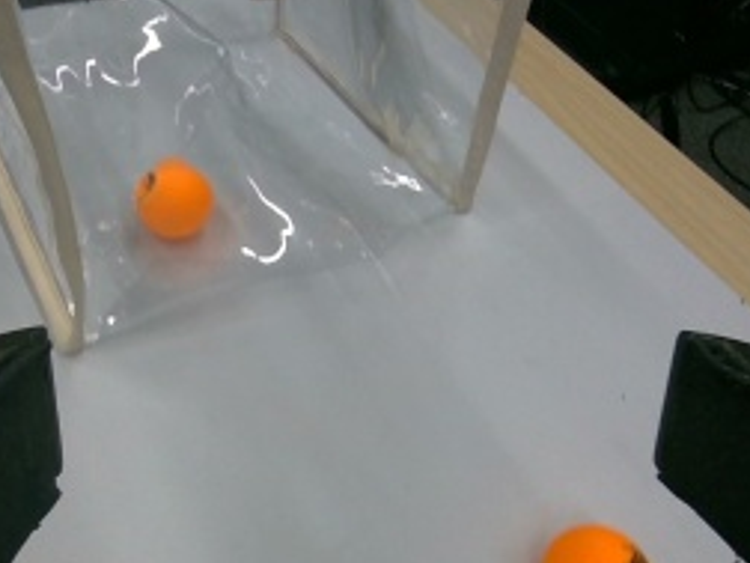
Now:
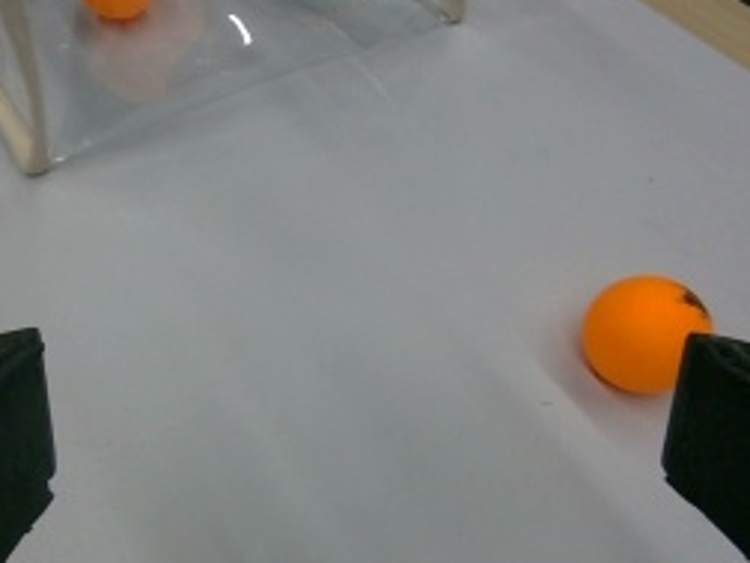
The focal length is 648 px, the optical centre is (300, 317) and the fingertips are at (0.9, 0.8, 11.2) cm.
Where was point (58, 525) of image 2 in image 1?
out of view
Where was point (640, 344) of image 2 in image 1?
out of view
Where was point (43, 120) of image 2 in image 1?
[80, 290]
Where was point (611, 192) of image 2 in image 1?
[586, 407]
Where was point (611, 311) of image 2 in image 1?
[568, 559]
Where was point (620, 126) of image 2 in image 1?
[601, 336]
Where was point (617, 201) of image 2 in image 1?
[590, 417]
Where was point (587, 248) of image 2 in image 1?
[558, 468]
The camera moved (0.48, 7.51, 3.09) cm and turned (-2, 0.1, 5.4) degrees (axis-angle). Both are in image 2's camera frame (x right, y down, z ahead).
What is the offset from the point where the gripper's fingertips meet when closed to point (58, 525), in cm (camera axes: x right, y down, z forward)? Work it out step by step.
Match in image 1: out of view, so can't triangulate
Depth by eye ≈ 19.3 cm
Right of the camera = (x - centre x) * depth / focal length = (58 - 300) * 19.3 / 648 = -7.2 cm
Down from the camera = (y - centre y) * depth / focal length = (525 - 317) * 19.3 / 648 = 6.2 cm
From the fingertips = (right, down, depth) - fingertips = (-7.2, 6.2, 19.3) - (0.9, 0.8, 11.2) = (-8.1, 5.4, 8.1) cm
Is that point where the fingertips would close? no
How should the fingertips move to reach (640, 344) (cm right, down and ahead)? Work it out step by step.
Match in image 1: out of view, so can't triangulate
Depth by eye ≈ 20.5 cm
Right of the camera = (x - centre x) * depth / focal length = (640 - 300) * 20.5 / 648 = 10.8 cm
Down from the camera = (y - centre y) * depth / focal length = (344 - 317) * 20.5 / 648 = 0.9 cm
From the fingertips = (right, down, depth) - fingertips = (10.8, 0.9, 20.5) - (0.9, 0.8, 11.2) = (9.9, 0.1, 9.3) cm
Is that point where the fingertips would close? no
